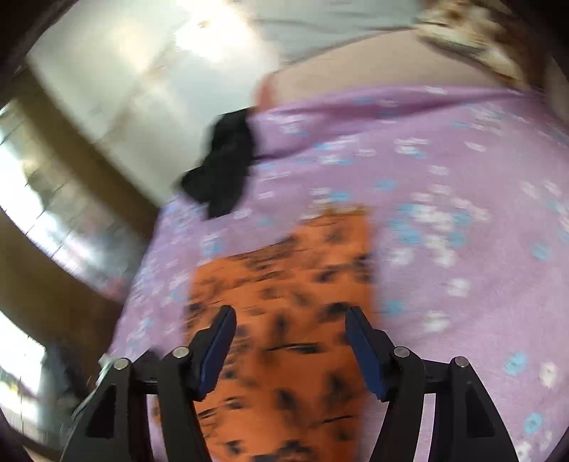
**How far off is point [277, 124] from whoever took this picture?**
47 centimetres

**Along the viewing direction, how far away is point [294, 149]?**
48 centimetres

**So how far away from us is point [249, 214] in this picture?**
43 centimetres

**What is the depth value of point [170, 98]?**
66 centimetres

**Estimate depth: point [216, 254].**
41 centimetres

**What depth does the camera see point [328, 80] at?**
38 centimetres

